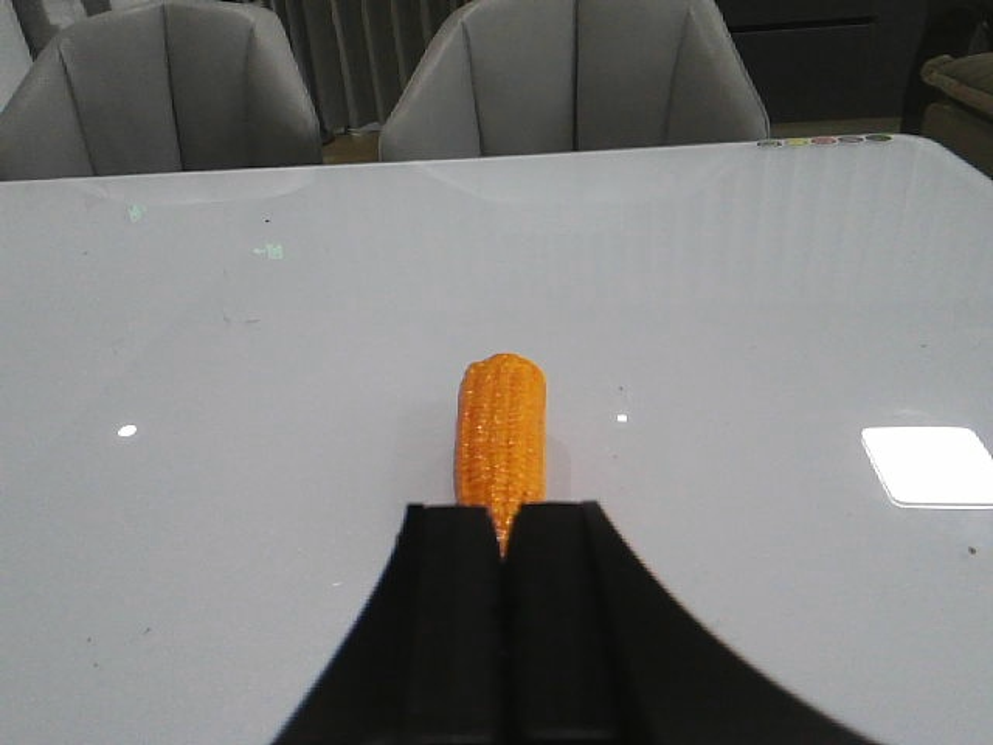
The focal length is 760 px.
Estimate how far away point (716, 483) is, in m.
0.37
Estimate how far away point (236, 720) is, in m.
0.28
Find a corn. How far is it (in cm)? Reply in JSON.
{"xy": [501, 395], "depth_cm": 37.8}
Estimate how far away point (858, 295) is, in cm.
53.1
